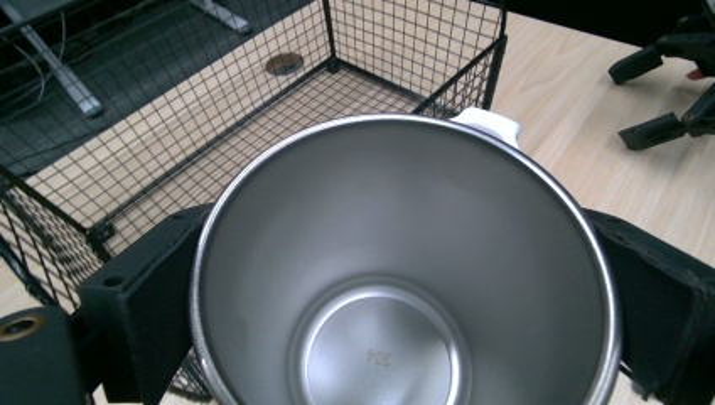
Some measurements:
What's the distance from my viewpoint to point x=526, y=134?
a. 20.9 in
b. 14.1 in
b. 14.1 in
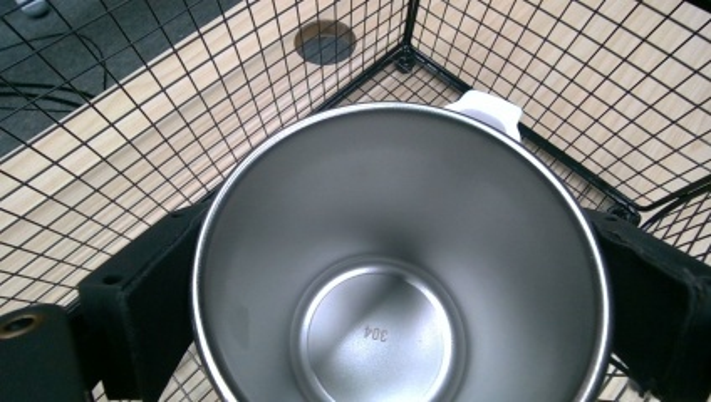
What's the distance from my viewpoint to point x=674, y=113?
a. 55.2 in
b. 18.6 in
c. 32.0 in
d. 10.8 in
d. 10.8 in
